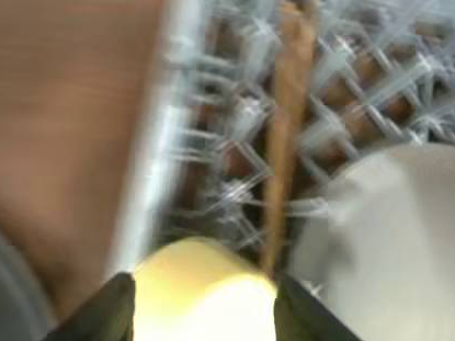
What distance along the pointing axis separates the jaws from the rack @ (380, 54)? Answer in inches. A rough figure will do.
10 in
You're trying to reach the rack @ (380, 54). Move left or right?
Right
